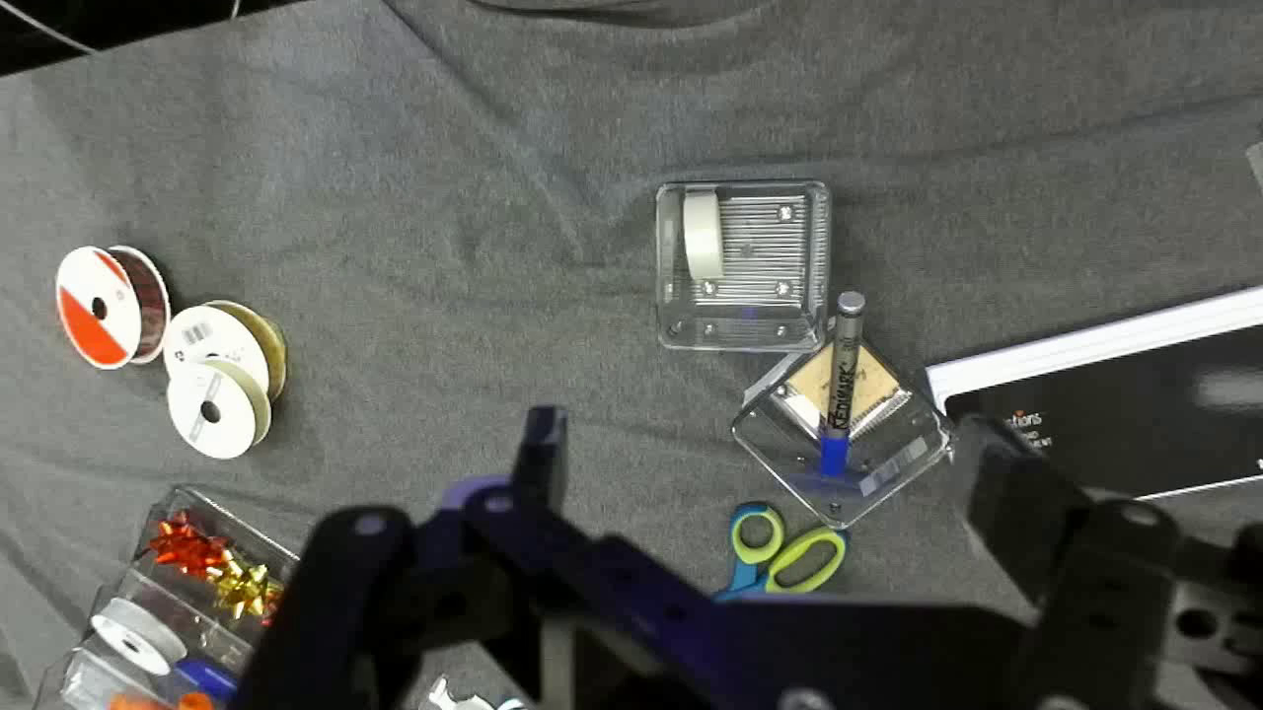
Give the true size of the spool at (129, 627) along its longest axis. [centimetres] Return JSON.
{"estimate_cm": 8}

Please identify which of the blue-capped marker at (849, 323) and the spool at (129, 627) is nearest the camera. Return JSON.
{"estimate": "blue-capped marker"}

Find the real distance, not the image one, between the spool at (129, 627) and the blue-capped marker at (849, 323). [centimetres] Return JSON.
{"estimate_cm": 67}

